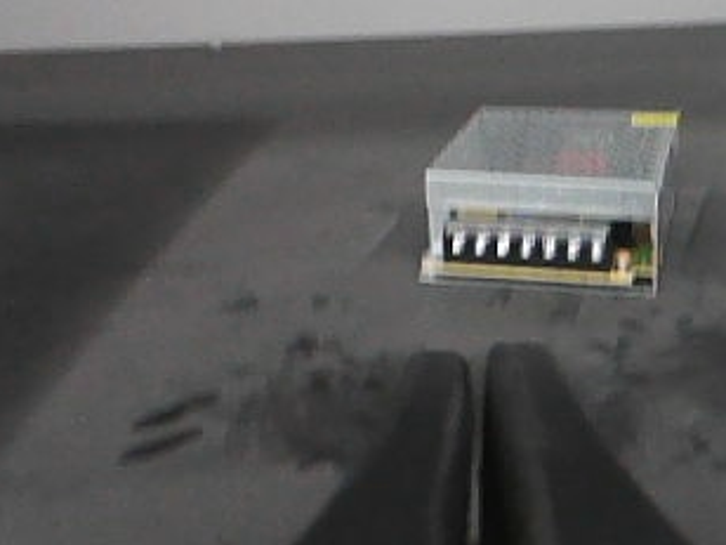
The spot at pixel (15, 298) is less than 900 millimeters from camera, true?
yes
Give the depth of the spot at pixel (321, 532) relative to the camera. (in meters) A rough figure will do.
It's roughly 0.09 meters from the lens.
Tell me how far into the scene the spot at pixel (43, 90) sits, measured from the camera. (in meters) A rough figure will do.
0.84 meters, roughly.
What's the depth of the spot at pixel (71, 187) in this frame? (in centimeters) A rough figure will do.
63 centimeters.
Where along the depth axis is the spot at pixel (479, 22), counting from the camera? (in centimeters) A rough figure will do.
Somewhere near 95 centimeters.
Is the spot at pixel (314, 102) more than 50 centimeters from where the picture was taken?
yes
